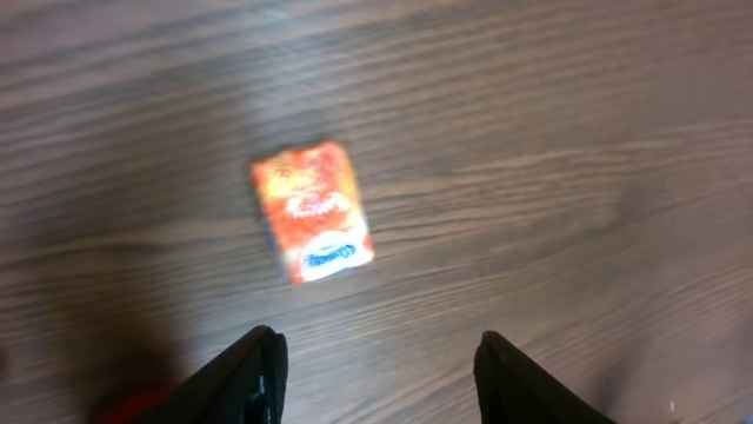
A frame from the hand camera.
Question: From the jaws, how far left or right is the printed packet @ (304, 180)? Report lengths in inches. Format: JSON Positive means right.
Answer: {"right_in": -1.5}

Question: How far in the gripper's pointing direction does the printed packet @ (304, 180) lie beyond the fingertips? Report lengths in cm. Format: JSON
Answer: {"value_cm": 11.9}

